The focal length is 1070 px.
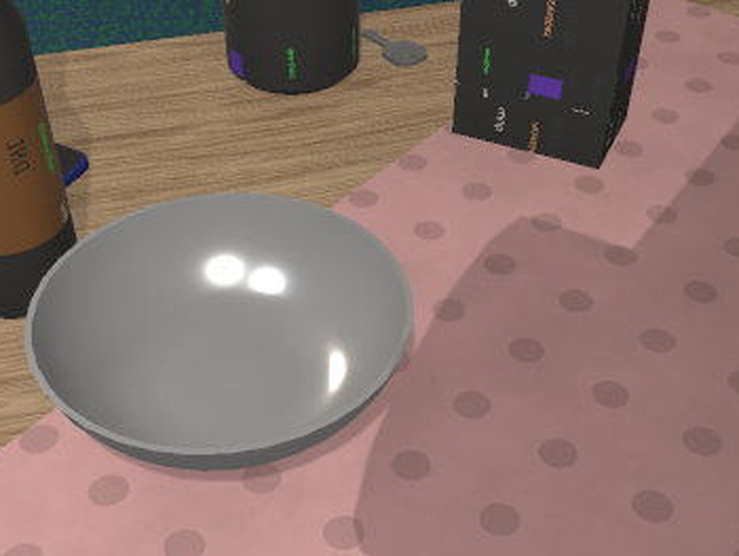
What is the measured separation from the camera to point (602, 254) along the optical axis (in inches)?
22.15

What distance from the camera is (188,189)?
609mm

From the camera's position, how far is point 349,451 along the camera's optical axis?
0.460 metres

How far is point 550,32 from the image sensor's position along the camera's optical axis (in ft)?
1.913

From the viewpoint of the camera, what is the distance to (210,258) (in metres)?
0.524

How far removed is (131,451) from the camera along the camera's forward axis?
0.405 m

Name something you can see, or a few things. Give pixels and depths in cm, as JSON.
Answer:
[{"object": "bowl", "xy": [220, 328], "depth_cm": 51.2}, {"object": "key", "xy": [398, 51], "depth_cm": 72.2}]

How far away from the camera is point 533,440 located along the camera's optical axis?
0.465 meters

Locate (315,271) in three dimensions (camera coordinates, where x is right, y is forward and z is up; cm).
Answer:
(-2.6, 51.6, 0.3)

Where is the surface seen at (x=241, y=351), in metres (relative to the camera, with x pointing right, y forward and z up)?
(-0.060, 0.500, -0.035)

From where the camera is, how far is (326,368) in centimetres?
49.0

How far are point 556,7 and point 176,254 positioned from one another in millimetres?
237
